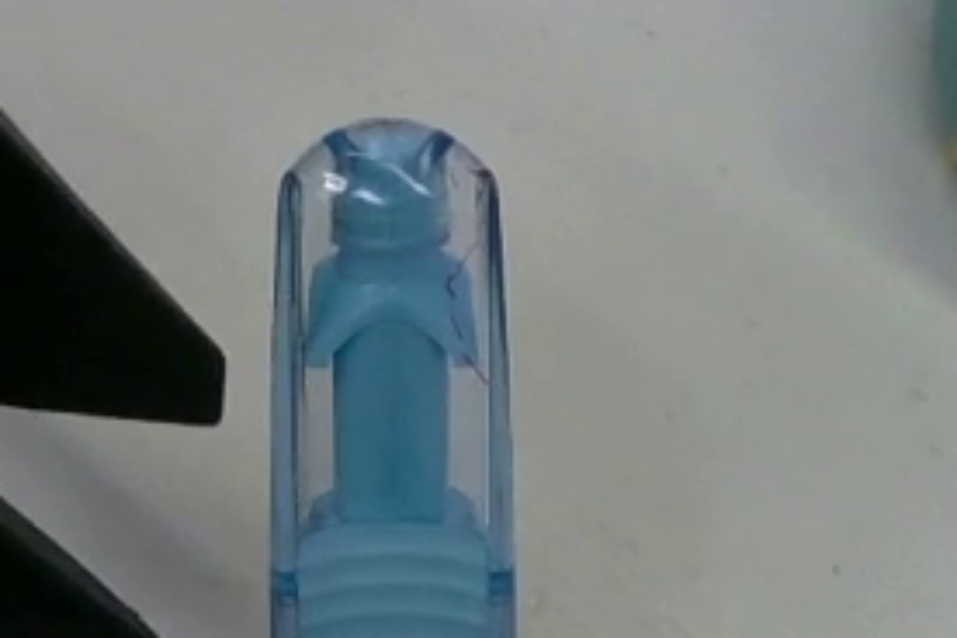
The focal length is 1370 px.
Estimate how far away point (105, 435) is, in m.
0.350
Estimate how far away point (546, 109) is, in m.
0.362
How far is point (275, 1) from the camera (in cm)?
38.1
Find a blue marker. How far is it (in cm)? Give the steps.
Pixel: (393, 376)
Edges: (275, 527), (511, 527)
Size in the image = 511 - 275 = 236 px
Real size ≈ 2.3 cm
Depth = focal length · real size / size in the image = 1370 · 2.3 / 236 = 13.4 cm
